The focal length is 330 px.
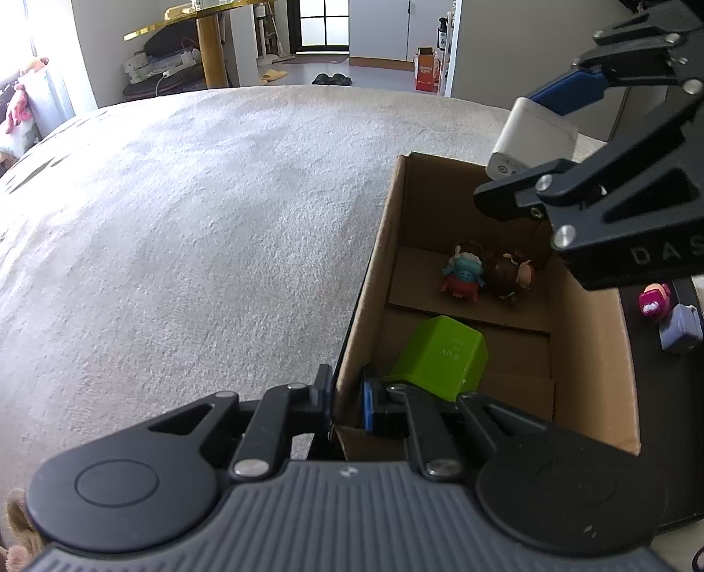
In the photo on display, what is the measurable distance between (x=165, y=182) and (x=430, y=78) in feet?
6.025

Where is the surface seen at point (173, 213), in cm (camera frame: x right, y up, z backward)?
(-19.6, 9.0, -32.1)

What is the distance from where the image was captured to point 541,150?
0.346 feet

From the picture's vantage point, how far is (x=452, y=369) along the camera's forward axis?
0.501ft

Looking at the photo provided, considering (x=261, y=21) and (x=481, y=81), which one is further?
(x=261, y=21)

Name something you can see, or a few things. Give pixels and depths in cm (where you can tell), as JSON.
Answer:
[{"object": "green block", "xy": [442, 352], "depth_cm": 15.8}, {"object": "charger", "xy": [530, 133], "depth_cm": 10.7}, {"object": "pink figurine", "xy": [655, 299]}, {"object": "white bed cover", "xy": [198, 229], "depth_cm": 30.1}, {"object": "open cardboard box", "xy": [374, 273], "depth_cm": 15.7}]

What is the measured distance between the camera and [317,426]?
3.80 inches

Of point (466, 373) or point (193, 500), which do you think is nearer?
point (193, 500)

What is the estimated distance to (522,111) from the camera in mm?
110

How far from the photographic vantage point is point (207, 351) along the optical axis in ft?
0.726

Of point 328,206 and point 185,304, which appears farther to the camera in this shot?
point 328,206

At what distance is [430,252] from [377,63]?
2454mm

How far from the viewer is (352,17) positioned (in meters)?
1.755

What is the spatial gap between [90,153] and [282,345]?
645mm

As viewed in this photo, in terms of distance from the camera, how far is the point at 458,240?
24.9 centimetres

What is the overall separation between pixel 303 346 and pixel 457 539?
7.50 inches

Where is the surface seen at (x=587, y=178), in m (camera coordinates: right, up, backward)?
(0.059, 0.028, -0.061)

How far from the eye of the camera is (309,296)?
249 mm
